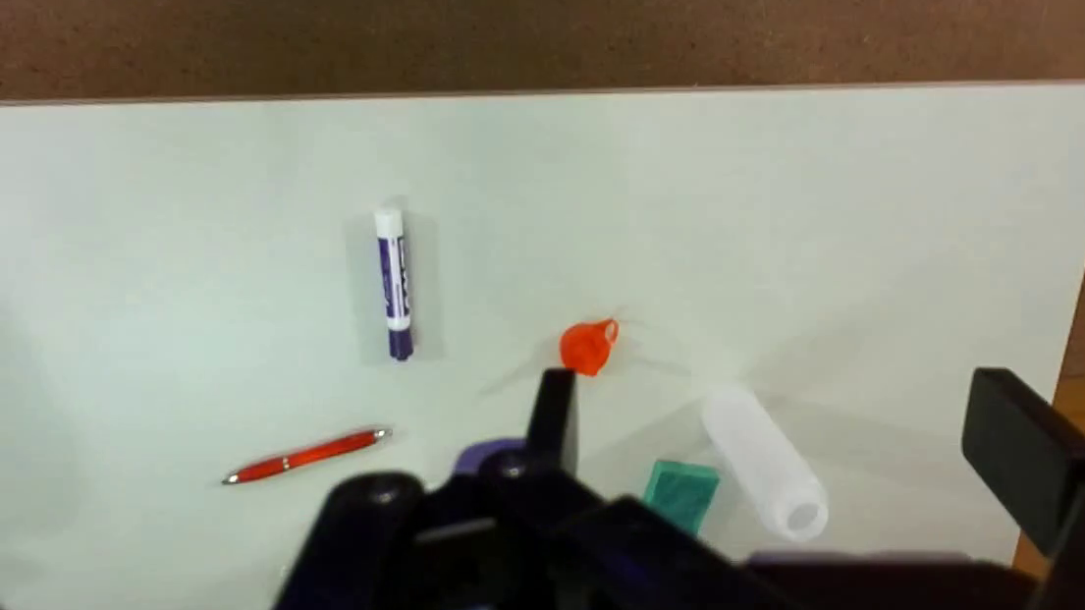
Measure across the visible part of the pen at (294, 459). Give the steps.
Physical size ~ 14.1 cm
Endpoints: (222, 481), (391, 430)
Size in pixels = sqrt((391 - 222)**2 + (481 - 430)**2) = 177 px
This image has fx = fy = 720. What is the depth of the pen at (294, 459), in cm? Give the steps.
Depth = focal length * physical size / size in pixels = 720 * 14.1 / 177 = 57.4 cm
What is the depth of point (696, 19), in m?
1.31
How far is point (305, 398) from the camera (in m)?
0.58
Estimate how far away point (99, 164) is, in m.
0.48
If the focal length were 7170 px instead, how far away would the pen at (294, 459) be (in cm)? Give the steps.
Depth = focal length * physical size / size in pixels = 7170 * 14.1 / 177 = 571.2 cm
